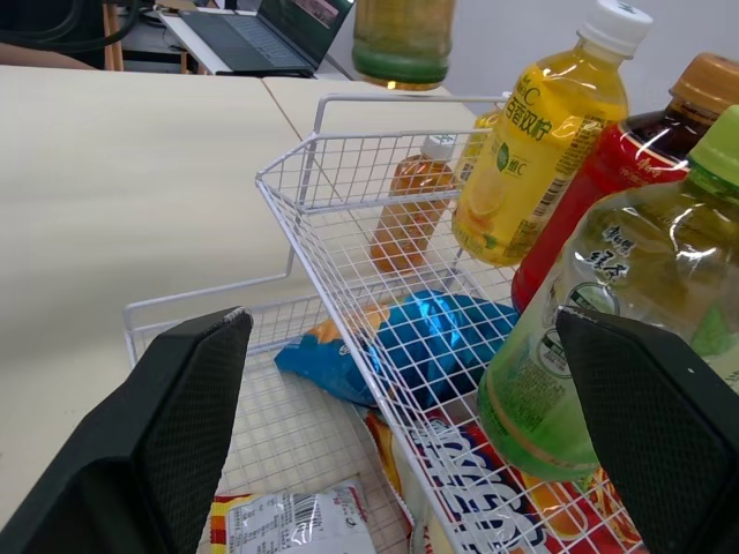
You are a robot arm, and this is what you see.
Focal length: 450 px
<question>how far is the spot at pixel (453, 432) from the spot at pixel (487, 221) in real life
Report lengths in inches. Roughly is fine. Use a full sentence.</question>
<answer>A string stretched from the spot at pixel (487, 221) to the spot at pixel (453, 432) would measure 5 inches.</answer>
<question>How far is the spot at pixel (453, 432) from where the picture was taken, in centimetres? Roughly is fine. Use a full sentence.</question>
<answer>Measured from the camera, the spot at pixel (453, 432) is 27 centimetres away.</answer>
